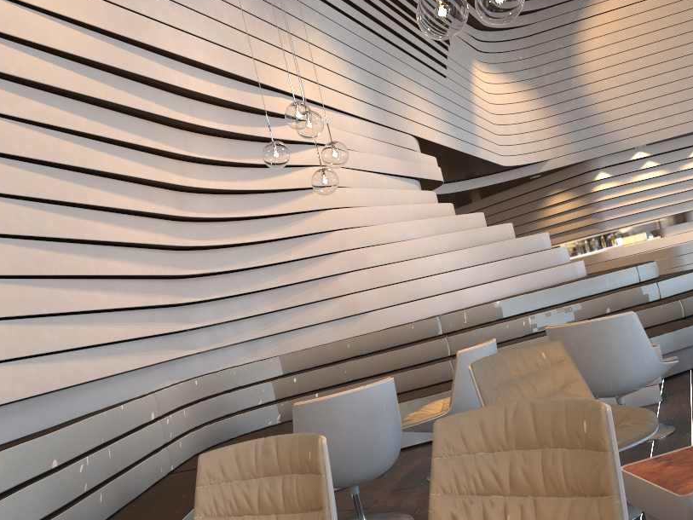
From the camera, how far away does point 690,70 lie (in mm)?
13050

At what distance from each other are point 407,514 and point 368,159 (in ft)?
13.0

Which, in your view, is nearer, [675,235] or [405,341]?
[405,341]

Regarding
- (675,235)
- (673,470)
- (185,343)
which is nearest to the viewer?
(673,470)

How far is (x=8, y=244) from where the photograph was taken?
131 inches

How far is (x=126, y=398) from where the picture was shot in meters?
4.46

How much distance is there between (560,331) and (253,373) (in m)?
2.53

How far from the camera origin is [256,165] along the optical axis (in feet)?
18.8

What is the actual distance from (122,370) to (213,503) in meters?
1.92

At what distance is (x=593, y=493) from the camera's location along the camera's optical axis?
1.88m

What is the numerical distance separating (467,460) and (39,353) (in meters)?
2.16

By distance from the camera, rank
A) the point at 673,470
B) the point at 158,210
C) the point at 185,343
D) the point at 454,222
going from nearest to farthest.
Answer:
the point at 673,470 → the point at 158,210 → the point at 185,343 → the point at 454,222

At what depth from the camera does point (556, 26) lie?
1346cm

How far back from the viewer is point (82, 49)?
3.92 meters

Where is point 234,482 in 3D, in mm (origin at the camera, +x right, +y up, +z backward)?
(-393, -780, -2577)

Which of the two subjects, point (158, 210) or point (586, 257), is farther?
point (586, 257)

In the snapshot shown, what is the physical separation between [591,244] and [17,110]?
12723 millimetres

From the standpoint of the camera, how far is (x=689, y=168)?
13.7m

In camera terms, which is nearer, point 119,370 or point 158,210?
point 119,370

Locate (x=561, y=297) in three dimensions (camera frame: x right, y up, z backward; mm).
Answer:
(1955, -350, -6904)

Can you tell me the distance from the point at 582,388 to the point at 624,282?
3.97 m

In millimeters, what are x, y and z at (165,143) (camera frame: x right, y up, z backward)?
(-1115, 713, -4684)

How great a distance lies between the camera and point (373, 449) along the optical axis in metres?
3.57
